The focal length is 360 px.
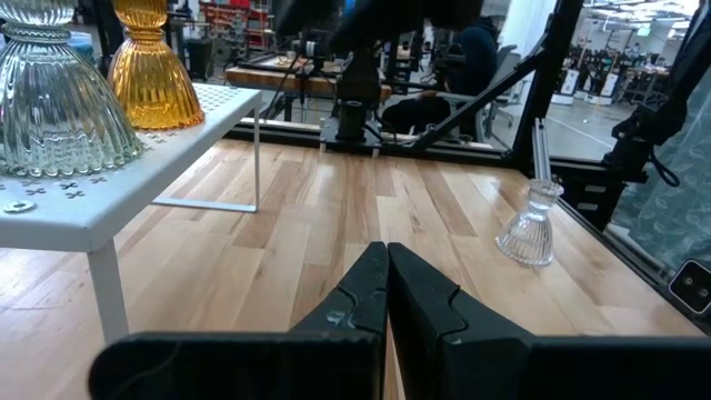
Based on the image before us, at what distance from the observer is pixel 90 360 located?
24.7 centimetres

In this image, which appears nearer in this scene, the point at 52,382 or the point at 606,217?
the point at 52,382

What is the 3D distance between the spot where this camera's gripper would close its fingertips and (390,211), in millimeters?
383

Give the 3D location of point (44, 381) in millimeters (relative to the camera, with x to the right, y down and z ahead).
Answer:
(-204, 116, 232)

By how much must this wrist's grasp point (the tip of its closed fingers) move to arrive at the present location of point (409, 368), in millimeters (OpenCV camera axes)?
(1, 18, -29)

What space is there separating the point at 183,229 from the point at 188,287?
0.097 metres

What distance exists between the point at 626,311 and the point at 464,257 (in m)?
0.164

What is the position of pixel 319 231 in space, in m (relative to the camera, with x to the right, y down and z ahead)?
(-0.046, 0.034, 0.423)

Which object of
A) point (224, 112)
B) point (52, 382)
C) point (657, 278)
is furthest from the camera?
point (657, 278)

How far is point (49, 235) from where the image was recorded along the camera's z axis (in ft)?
0.479

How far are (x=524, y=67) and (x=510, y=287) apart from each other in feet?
1.798

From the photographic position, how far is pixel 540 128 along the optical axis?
0.741m

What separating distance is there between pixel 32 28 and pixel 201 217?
0.270 metres

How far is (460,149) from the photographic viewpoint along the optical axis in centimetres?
80.7

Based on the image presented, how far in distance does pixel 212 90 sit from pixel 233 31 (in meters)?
2.591

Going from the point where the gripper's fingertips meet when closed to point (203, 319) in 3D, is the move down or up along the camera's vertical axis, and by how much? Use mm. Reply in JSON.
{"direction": "down", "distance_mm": 76}

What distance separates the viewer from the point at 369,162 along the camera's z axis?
657 mm

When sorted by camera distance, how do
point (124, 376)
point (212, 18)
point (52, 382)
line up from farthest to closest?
1. point (212, 18)
2. point (52, 382)
3. point (124, 376)

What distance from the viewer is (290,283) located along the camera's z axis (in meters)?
0.339

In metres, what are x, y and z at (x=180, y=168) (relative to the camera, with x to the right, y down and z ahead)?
(-0.107, -0.021, 0.215)

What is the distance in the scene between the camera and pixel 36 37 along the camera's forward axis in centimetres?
17.3

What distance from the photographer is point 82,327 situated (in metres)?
0.270

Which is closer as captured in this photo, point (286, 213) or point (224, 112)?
point (224, 112)

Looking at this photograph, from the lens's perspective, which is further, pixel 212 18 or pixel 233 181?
pixel 212 18

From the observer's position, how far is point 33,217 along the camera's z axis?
0.145m

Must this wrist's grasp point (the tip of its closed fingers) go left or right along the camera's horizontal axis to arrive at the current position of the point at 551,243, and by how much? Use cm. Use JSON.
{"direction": "right", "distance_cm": 22.9}

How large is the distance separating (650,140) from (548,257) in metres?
0.520
